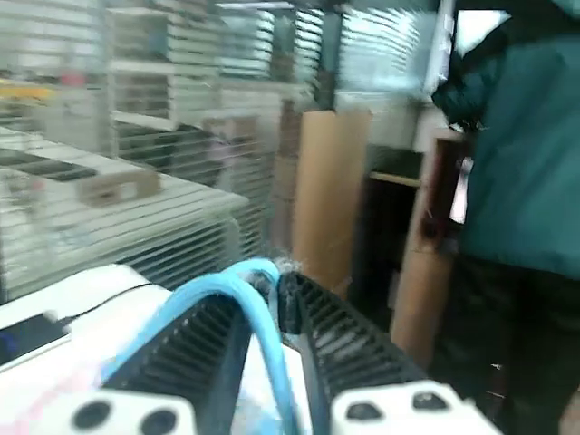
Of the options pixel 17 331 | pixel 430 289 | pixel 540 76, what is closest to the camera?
pixel 17 331

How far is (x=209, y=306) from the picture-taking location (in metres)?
0.11

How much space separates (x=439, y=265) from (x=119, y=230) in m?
1.02

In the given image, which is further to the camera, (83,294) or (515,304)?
(515,304)

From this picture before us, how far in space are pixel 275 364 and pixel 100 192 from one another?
0.77 metres

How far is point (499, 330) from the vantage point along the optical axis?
0.99m

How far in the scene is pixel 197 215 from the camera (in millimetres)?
996

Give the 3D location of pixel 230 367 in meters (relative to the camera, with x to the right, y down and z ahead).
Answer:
(-0.017, 0.037, 0.102)

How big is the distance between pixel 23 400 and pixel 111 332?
0.465ft

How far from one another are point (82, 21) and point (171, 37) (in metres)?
0.18

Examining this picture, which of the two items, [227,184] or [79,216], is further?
[227,184]

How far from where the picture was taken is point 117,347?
560mm

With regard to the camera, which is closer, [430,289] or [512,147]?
[512,147]

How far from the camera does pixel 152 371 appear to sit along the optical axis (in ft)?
0.29

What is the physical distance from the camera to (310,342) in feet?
0.33

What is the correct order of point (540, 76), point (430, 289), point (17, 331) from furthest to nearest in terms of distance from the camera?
point (430, 289) > point (540, 76) > point (17, 331)

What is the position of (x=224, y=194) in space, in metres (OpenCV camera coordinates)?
(-0.196, -0.061, 1.056)

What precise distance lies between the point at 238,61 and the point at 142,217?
1.425 feet

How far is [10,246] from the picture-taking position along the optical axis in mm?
677

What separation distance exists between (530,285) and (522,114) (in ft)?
1.22

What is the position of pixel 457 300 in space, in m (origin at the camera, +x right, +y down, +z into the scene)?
(0.408, 0.215, 1.065)

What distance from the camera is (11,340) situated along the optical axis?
0.56 m

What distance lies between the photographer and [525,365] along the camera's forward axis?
95.2cm
